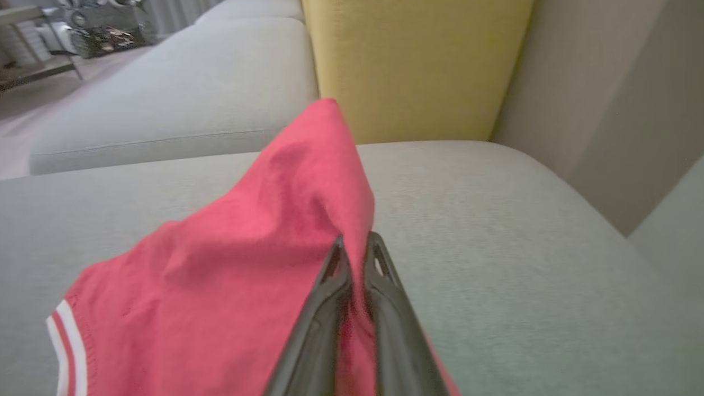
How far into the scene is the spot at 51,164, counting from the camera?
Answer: around 47.8 centimeters
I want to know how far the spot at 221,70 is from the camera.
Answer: around 67.4 centimeters
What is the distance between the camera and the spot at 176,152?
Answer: around 49.8 centimeters
